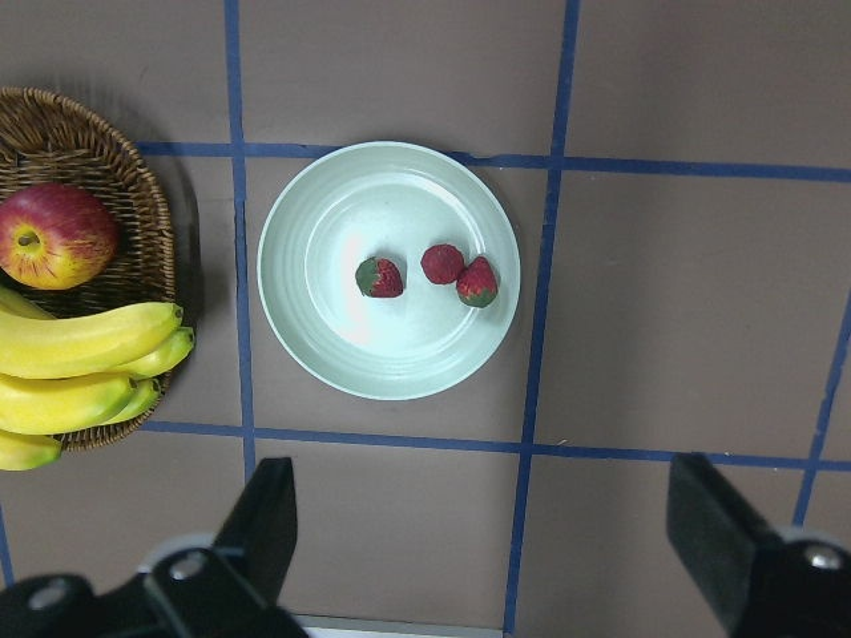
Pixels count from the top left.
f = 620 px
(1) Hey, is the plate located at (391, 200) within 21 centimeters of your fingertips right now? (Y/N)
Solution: N.
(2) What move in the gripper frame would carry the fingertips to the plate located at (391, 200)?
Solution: 5.2 centimeters to the left, 6.1 centimeters up and 32.2 centimeters forward.
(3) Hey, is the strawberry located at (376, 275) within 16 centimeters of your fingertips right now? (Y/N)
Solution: N.
